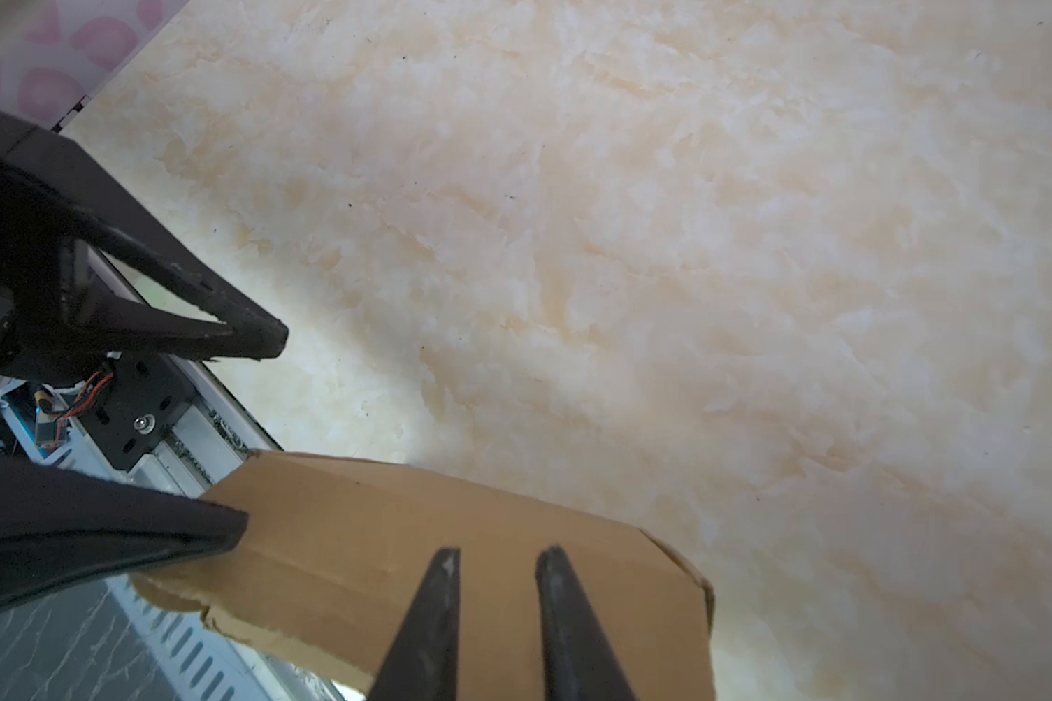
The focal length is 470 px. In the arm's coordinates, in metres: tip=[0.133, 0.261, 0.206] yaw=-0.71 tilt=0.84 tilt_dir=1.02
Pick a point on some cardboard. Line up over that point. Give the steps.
Cardboard: pixel (311, 590)
Where the gripper would land: (556, 526)
Offset right in the image ≈ -0.052 m
Offset up in the image ≈ -0.007 m
Image right, in the arm's axes = (cos(yaw), sin(yaw)) = (cos(-0.71), sin(-0.71)) = (0.758, -0.652)
Image up, in the arm's axes = (-sin(yaw), cos(yaw)) = (0.652, 0.758)
Move = offset right × image right + offset up × image up = -0.052 × (0.758, -0.652) + (-0.007) × (0.652, 0.758) = (-0.044, 0.029) m
New position = tip + move = (0.133, 0.261) + (-0.044, 0.029) = (0.089, 0.290) m
Length of the move = √((-0.044)² + 0.029²) = 0.053 m
Lined up before moving (within 0.02 m)? 0.053 ≥ 0.02, so no
